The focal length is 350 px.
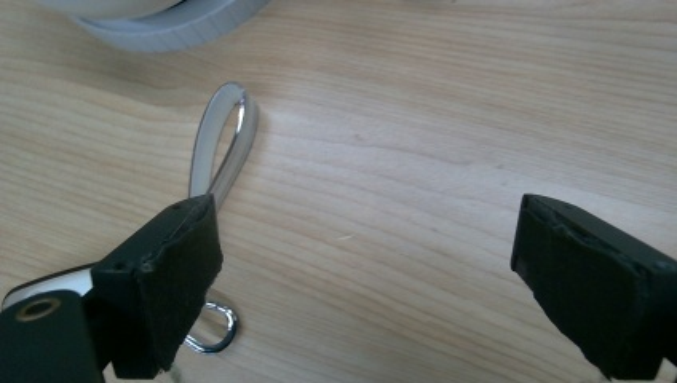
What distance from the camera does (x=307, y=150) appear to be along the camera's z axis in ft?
0.558

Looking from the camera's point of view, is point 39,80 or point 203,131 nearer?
point 203,131

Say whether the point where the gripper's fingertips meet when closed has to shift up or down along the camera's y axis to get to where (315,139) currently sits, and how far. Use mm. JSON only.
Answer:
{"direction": "up", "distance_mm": 32}

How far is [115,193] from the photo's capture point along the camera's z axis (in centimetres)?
18.2

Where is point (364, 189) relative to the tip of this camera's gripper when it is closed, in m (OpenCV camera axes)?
(0.004, -0.007, 0.050)

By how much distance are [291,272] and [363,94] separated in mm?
92

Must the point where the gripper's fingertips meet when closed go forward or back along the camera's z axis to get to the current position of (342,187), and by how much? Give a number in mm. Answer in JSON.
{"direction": "forward", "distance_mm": 52}

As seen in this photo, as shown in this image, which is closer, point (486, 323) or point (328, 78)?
point (486, 323)

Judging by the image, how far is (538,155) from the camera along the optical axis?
6.05 inches

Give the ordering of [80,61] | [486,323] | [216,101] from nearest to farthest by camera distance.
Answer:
[486,323]
[216,101]
[80,61]

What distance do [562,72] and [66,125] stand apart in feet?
0.851

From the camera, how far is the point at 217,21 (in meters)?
0.181

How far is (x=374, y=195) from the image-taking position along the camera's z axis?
161mm

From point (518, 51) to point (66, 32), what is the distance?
253mm

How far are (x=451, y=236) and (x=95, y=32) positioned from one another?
223 mm

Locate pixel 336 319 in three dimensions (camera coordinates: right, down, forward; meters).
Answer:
(-0.001, 0.057, 0.155)

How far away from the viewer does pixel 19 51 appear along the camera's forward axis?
0.208m

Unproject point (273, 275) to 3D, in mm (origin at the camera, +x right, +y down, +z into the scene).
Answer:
(-30, 39, 162)

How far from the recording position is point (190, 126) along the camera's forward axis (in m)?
0.182

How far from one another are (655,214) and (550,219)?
0.343ft

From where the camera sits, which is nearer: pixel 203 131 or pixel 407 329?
pixel 407 329

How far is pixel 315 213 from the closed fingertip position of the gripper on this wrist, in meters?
0.055

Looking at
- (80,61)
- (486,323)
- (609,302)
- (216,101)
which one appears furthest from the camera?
(80,61)

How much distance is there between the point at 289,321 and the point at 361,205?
0.062 meters

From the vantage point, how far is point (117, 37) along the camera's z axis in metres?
0.189

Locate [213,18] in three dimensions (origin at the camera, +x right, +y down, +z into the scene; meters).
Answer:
(-0.064, -0.089, 0.178)

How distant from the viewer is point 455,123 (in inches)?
6.36
